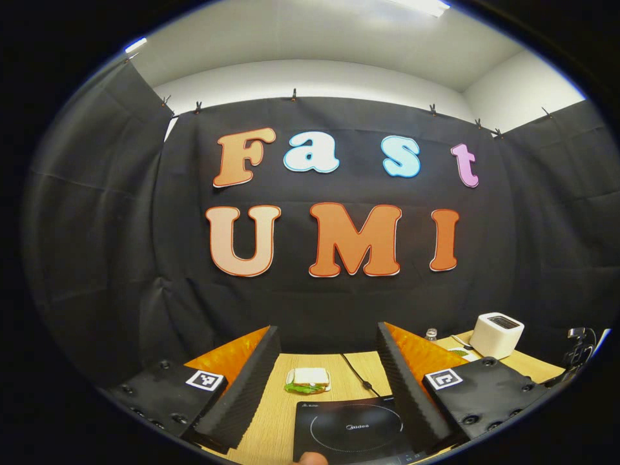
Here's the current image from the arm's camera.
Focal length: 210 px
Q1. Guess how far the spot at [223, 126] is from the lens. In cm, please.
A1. 85.9 centimetres

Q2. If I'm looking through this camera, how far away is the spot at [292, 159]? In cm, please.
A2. 81.6 centimetres

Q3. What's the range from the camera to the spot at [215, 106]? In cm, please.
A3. 88.1 centimetres

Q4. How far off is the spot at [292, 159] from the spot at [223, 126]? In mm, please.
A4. 458 millimetres

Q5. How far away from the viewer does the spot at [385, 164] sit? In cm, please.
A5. 79.7 centimetres

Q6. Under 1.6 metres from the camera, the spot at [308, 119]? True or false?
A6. true

